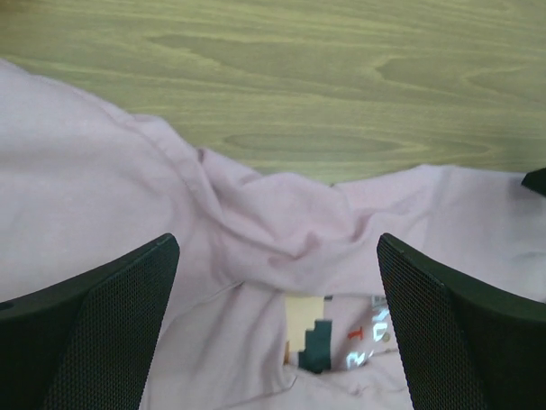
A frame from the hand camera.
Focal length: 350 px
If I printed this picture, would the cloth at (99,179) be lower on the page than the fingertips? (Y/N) N.
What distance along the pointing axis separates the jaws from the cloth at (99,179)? Looks like 58 millimetres.
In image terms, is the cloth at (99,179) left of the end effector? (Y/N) Y
